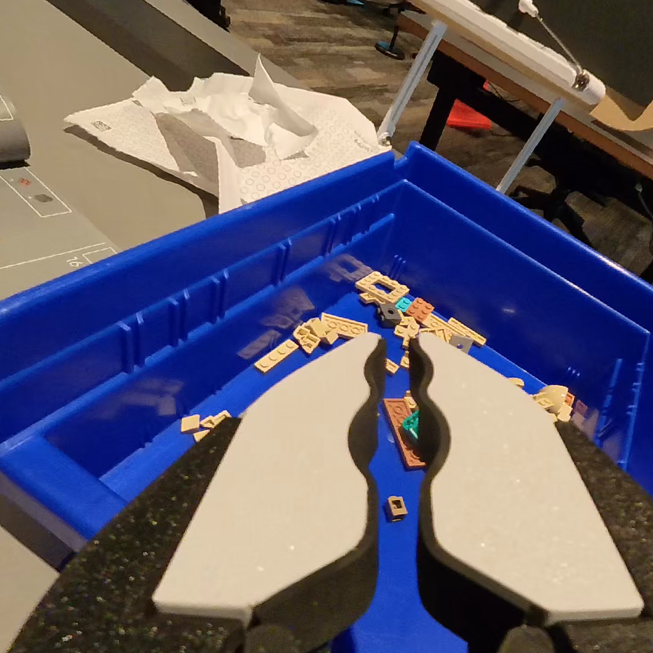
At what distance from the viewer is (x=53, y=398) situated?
0.190m

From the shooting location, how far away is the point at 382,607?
212mm

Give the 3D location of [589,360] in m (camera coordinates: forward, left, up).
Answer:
(0.329, -0.189, -0.025)

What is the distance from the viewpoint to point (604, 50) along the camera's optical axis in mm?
385

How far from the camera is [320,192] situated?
27.1cm

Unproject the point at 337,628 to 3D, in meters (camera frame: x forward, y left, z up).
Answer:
(0.071, -0.002, -0.046)

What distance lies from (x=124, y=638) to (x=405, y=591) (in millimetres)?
191

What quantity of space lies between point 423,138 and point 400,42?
2804mm

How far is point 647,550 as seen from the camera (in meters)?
0.062

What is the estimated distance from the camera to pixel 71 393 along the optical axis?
0.645 ft

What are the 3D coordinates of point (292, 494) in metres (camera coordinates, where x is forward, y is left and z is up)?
(0.078, 0.005, -0.027)

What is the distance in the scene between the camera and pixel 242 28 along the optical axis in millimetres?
3366

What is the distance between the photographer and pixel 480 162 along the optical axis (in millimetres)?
2983

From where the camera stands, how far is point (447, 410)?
3.71 inches
